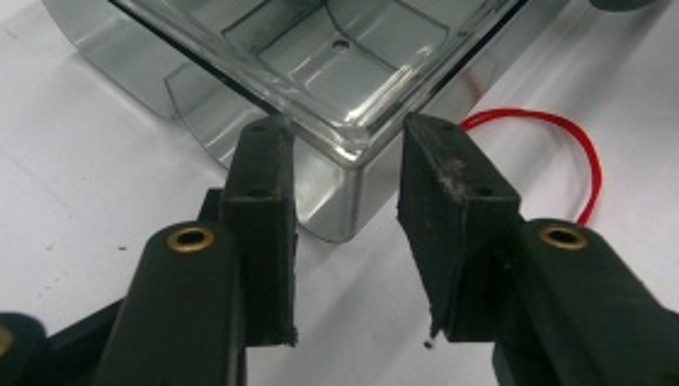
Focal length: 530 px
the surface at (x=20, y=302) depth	12.7 cm
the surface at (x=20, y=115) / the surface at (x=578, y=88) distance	17.3 cm
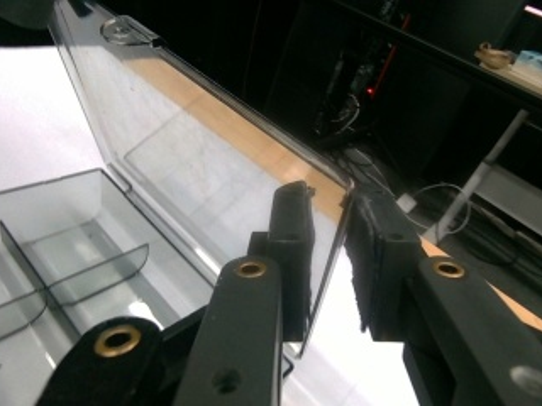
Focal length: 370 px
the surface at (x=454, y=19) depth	131.4 cm
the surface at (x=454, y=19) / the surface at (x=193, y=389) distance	160.9 cm
